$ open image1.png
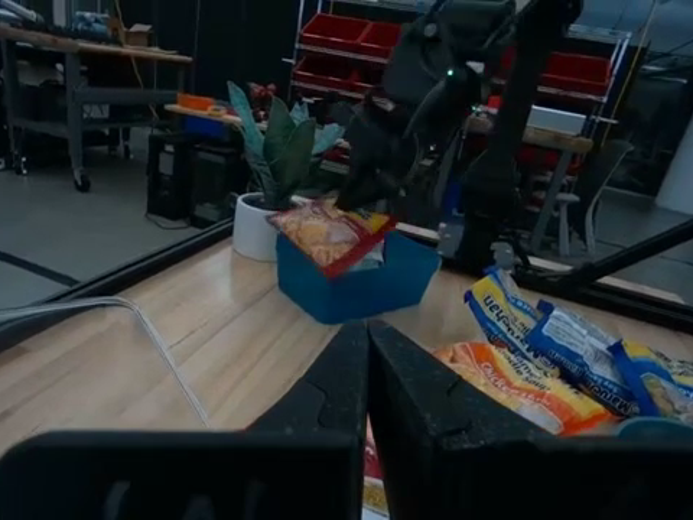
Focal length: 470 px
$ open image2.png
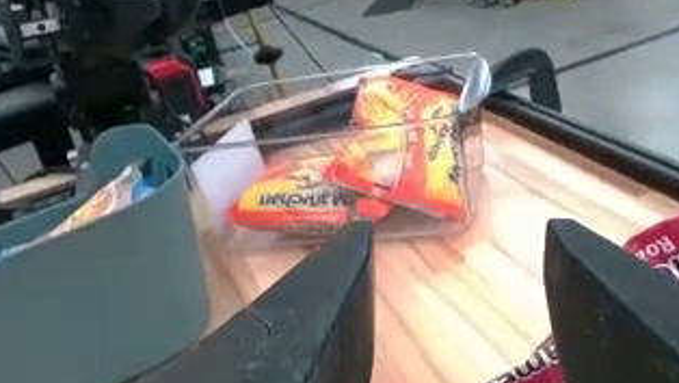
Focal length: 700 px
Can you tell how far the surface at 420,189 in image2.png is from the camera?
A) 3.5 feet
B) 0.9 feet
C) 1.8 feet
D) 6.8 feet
C
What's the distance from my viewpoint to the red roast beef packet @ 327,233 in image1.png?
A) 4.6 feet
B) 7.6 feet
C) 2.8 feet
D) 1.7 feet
D
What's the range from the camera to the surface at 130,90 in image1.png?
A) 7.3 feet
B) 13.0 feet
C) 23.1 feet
B
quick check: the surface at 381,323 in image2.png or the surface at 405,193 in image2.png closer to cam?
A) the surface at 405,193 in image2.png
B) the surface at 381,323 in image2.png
B
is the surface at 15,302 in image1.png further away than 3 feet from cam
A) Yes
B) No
A
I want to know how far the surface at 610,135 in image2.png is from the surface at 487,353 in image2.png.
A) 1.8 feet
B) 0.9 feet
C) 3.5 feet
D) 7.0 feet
B
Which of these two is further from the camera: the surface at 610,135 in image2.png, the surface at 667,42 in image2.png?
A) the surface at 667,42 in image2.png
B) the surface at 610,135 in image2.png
A
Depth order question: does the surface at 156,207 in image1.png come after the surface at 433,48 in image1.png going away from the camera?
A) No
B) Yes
B
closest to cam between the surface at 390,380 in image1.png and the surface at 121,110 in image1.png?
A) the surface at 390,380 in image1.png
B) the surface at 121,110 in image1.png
A
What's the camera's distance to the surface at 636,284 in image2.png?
0.3 feet.
